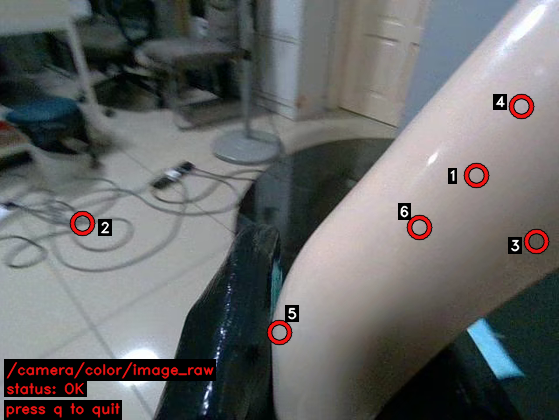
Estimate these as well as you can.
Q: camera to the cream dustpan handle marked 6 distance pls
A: 69 millimetres.
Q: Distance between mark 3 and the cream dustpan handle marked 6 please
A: 19 millimetres.
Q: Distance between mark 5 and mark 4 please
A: 56 millimetres.
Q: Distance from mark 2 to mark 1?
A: 1354 millimetres.
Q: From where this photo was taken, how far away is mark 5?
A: 64 millimetres.
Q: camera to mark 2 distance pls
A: 1213 millimetres.
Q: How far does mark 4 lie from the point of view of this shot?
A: 58 millimetres.
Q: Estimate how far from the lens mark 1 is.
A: 62 millimetres.
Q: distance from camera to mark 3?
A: 61 millimetres.
